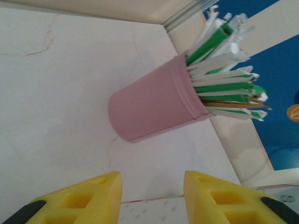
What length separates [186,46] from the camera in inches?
26.90

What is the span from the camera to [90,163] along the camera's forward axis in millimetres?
258

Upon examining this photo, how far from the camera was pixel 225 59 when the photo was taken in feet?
0.607

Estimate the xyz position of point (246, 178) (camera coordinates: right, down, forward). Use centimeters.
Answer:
(38.7, 26.8, 72.9)

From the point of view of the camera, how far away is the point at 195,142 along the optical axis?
0.530 meters

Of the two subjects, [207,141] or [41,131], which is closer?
[41,131]

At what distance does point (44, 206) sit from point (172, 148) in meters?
0.381

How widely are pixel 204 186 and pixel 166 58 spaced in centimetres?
53.8

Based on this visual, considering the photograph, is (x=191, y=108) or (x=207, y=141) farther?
(x=207, y=141)

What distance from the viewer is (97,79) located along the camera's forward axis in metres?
0.320

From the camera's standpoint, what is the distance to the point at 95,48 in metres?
0.344

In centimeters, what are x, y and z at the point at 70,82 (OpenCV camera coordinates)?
(-12.0, -4.4, 27.7)

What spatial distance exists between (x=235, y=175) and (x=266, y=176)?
0.379 ft

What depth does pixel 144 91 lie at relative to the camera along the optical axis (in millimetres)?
269

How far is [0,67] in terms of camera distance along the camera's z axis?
211 mm

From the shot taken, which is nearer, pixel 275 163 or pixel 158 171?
pixel 158 171

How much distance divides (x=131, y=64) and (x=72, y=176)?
0.270 metres
